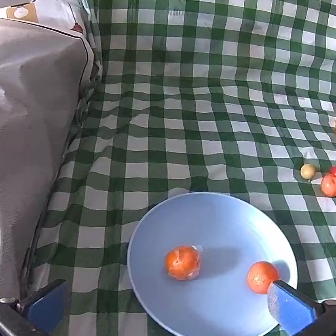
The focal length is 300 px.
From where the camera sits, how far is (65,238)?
1.103 ft

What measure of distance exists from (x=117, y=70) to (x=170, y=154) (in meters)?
0.256

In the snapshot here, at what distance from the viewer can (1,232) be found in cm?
18.4

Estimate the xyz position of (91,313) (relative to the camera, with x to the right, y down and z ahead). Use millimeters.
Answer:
(-80, 147, 276)

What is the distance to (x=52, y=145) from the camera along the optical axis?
0.369 m

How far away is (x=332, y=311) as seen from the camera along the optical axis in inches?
3.15

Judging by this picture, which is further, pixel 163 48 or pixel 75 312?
pixel 163 48

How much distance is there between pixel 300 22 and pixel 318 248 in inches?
19.43

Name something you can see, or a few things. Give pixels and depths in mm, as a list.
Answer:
- light blue plate (221, 223): 375 mm

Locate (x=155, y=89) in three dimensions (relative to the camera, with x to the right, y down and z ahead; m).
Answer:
(-0.025, -0.160, 0.600)

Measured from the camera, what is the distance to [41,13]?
1.633ft

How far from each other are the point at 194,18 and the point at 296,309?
596mm

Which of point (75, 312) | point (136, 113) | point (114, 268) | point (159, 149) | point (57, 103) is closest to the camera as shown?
point (75, 312)

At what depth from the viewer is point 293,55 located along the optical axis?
2.001 feet

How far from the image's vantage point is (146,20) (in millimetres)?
568

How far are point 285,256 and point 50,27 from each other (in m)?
0.520

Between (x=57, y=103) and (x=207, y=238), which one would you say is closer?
(x=207, y=238)

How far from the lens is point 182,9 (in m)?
0.559
